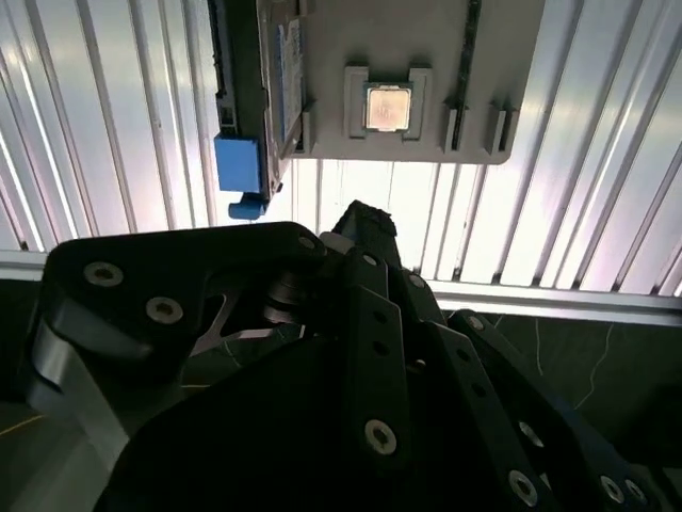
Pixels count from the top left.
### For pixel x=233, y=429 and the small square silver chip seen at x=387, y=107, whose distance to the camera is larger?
The small square silver chip seen at x=387, y=107

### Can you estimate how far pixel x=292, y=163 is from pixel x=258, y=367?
30.6 centimetres

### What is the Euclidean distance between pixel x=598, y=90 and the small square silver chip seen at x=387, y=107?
16.5 centimetres

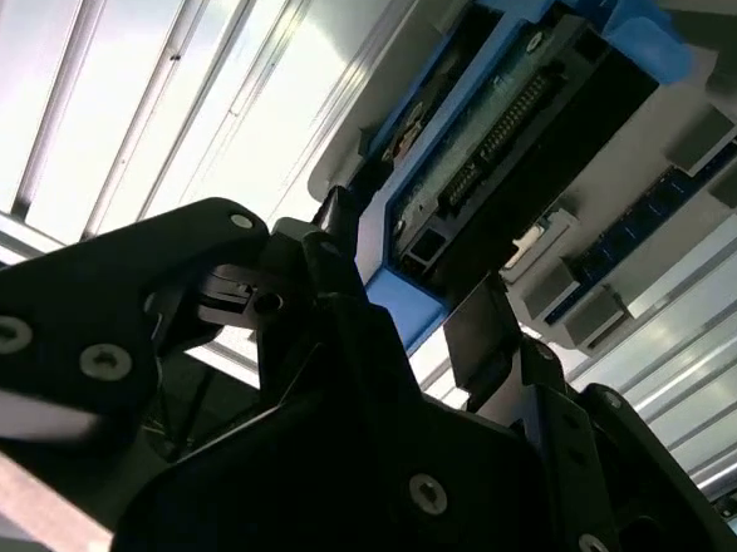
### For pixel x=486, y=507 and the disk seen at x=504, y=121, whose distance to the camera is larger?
The disk seen at x=504, y=121

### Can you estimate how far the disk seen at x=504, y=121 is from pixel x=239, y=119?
18.9 centimetres

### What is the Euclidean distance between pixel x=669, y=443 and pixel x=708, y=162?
25.0 centimetres

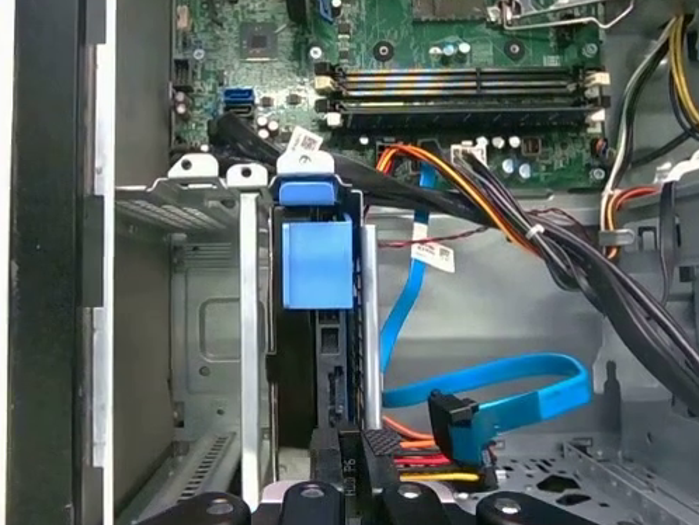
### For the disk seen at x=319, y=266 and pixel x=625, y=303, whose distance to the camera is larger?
Pixel x=625, y=303

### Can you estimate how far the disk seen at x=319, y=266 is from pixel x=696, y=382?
14.5 centimetres

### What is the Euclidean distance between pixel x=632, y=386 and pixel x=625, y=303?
7.0 centimetres

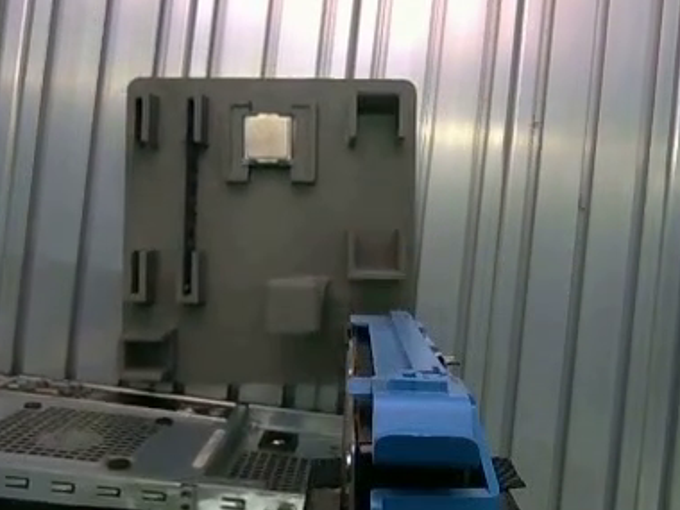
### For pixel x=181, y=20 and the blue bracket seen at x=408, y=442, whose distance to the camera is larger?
Pixel x=181, y=20

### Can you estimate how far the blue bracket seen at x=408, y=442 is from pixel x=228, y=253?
39.9 centimetres

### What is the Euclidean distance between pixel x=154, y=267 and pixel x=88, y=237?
5.8 centimetres

